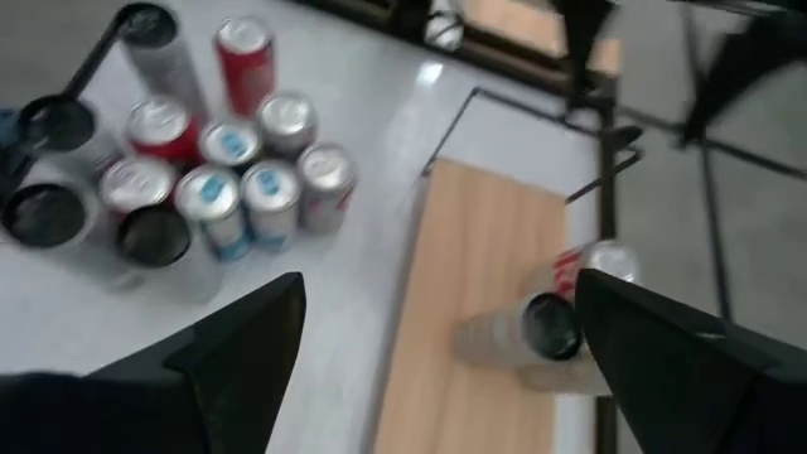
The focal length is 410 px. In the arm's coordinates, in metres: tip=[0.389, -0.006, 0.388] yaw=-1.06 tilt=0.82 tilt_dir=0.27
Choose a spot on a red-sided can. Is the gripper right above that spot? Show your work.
Red-sided can: pixel (245, 42)
Going straight down, the gripper lands at: (324, 386)
Gap right in the picture: about -0.121 m
Gap up in the picture: about 0.330 m
Picture right, in the arm's axes = (cos(yaw), sin(yaw)) = (cos(-1.06), sin(-1.06)) = (0.489, -0.872)
Picture up, in the arm's axes = (-sin(yaw), cos(yaw)) = (0.872, 0.489)
Move = gap right * picture right + gap up * picture up = -0.121 * (0.489, -0.872) + 0.330 * (0.872, 0.489) = (0.229, 0.267) m
Target = tip + move = (0.389, -0.006) + (0.229, 0.267) = (0.618, 0.261) m
Length of the move = sqrt(0.229^2 + 0.267^2) = 0.352 m
Lined up (within 0.02 m)? 0.352 >= 0.02, so no
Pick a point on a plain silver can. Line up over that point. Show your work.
Plain silver can: pixel (325, 165)
Going straight down, the gripper lands at: (324, 386)
Gap right in the picture: about -0.024 m
Gap up in the picture: about 0.200 m
Picture right, in the arm's axes = (cos(yaw), sin(yaw)) = (cos(-1.06), sin(-1.06)) = (0.489, -0.872)
Picture up, in the arm's axes = (-sin(yaw), cos(yaw)) = (0.872, 0.489)
Move = gap right * picture right + gap up * picture up = -0.024 * (0.489, -0.872) + 0.200 * (0.872, 0.489) = (0.163, 0.119) m
Target = tip + move = (0.389, -0.006) + (0.163, 0.119) = (0.552, 0.113) m
Length of the move = sqrt(0.163^2 + 0.119^2) = 0.202 m
Already lined up (within 0.02 m)? 0.202 >= 0.02, so no
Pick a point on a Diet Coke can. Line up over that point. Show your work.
Diet Coke can: pixel (607, 256)
Going straight down, the gripper lands at: (324, 386)
Gap right in the picture: about 0.262 m
Gap up in the picture: about 0.117 m
Picture right, in the arm's axes = (cos(yaw), sin(yaw)) = (cos(-1.06), sin(-1.06)) = (0.489, -0.872)
Picture up, in the arm's axes = (-sin(yaw), cos(yaw)) = (0.872, 0.489)
Move = gap right * picture right + gap up * picture up = 0.262 * (0.489, -0.872) + 0.117 * (0.872, 0.489) = (0.230, -0.171) m
Target = tip + move = (0.389, -0.006) + (0.230, -0.171) = (0.619, -0.177) m
Length of the move = sqrt(0.230^2 + (-0.171)^2) = 0.287 m
Already lined up (within 0.02 m)? 0.287 >= 0.02, so no
